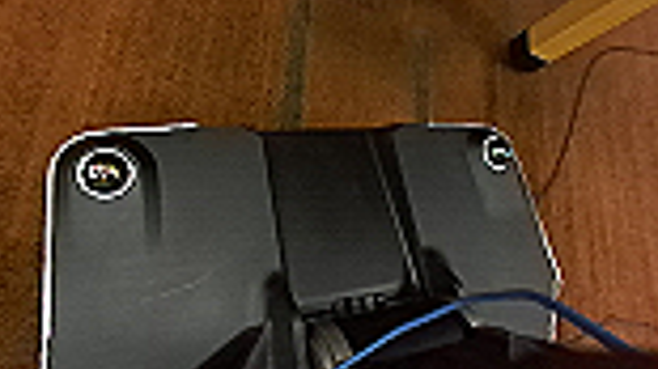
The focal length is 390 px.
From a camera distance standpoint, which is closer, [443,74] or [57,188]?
[57,188]

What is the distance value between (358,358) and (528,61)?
1.05 metres

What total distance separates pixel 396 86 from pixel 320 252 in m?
0.56

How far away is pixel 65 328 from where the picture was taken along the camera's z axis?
1.204ft

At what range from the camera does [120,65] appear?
2.233 feet

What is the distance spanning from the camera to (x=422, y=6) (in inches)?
40.40

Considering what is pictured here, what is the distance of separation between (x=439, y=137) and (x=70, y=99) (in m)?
0.63

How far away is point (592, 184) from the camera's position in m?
1.04

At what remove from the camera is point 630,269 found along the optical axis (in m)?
1.02

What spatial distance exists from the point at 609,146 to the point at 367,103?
74.3 cm

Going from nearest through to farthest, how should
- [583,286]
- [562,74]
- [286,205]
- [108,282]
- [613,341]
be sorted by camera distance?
[613,341] < [108,282] < [286,205] < [583,286] < [562,74]

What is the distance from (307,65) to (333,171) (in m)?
0.41

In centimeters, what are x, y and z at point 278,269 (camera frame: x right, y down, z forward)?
(-5.8, 9.6, 43.7)

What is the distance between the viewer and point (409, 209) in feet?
1.74

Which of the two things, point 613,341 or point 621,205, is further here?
point 621,205

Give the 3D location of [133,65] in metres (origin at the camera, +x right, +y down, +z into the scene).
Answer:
(-0.352, -0.214, 0.688)

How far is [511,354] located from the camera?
13.12 inches

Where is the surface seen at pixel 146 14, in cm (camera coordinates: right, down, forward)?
(-35.0, -32.6, 73.1)

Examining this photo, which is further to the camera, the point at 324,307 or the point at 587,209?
the point at 587,209

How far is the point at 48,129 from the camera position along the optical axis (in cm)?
65.3

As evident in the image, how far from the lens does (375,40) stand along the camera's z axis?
3.145ft

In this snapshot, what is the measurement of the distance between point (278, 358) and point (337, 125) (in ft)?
1.62

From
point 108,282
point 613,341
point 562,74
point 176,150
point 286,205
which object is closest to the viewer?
point 613,341
